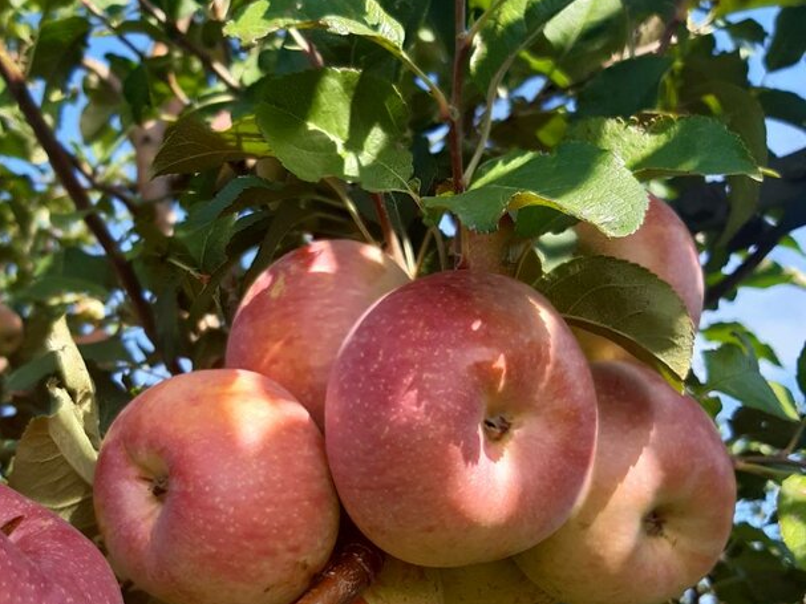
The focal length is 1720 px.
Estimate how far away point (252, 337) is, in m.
0.533
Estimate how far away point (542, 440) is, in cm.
48.5
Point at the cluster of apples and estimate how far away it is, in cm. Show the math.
Pixel: (416, 465)
Opposite edges: (94, 503), (715, 426)
Size in the image = √((715 - 94)² + (503 - 426)²) = 626 px
True size ≈ 18.1 cm
Distance = focal length · true size / size in the image = 1720 · 18.1 / 626 = 49.7 cm
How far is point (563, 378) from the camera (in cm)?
48.7
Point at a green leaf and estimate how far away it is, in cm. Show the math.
Pixel: (551, 189)
Opposite edges: (422, 202), (643, 186)
Size in the image = √((643 - 422)² + (202 - 186)²) = 222 px
True size ≈ 5.8 cm
Distance = focal length · true size / size in the image = 1720 · 5.8 / 222 = 44.9 cm
